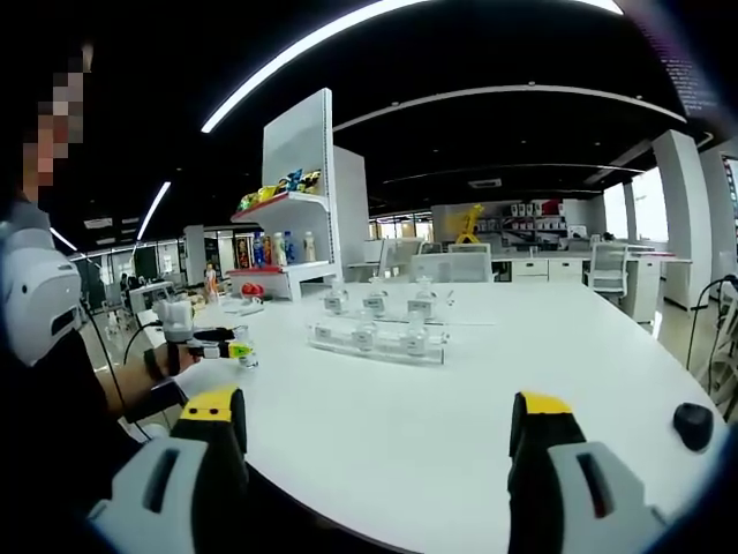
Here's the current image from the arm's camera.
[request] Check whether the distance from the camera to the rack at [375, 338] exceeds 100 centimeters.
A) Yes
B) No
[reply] B
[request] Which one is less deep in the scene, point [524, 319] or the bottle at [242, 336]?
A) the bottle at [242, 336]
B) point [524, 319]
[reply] A
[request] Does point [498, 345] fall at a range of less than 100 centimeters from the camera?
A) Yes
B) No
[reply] A
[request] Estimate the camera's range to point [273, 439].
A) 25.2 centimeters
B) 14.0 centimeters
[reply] A
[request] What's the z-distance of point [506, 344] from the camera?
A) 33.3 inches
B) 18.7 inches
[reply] B
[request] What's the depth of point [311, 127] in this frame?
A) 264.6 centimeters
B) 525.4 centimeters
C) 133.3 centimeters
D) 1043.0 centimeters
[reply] C
